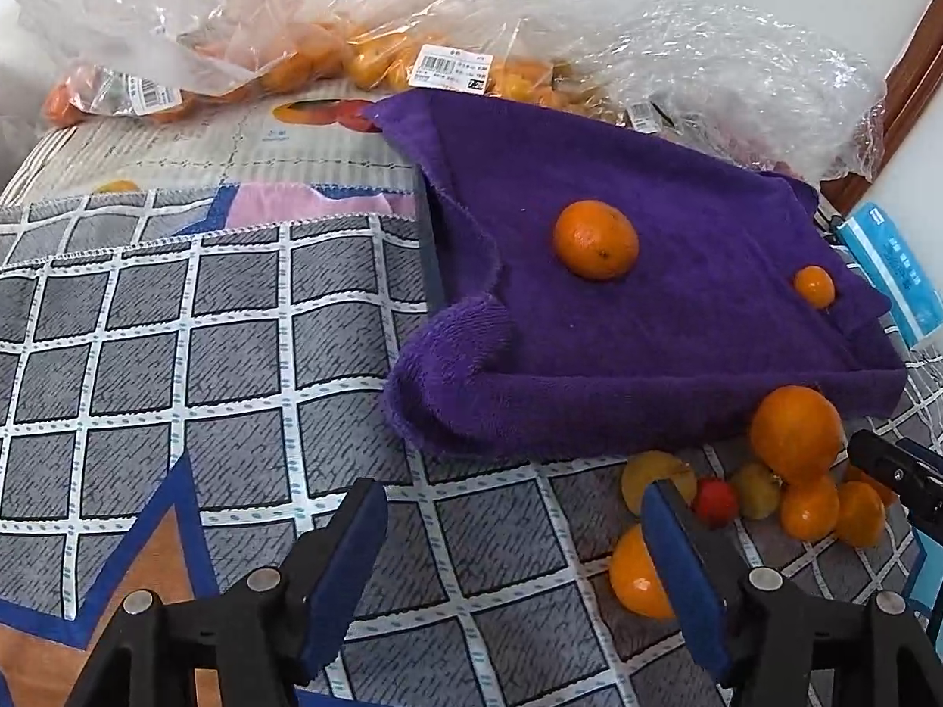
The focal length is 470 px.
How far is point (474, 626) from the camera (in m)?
0.123
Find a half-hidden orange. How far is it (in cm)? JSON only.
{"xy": [636, 576], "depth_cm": 12.8}
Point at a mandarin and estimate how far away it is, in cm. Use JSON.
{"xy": [595, 241], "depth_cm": 20.3}
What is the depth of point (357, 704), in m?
0.100
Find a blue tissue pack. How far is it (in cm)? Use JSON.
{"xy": [897, 277], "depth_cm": 34.5}
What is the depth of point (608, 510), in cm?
16.1
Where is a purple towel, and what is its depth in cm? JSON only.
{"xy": [636, 356], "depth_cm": 20.5}
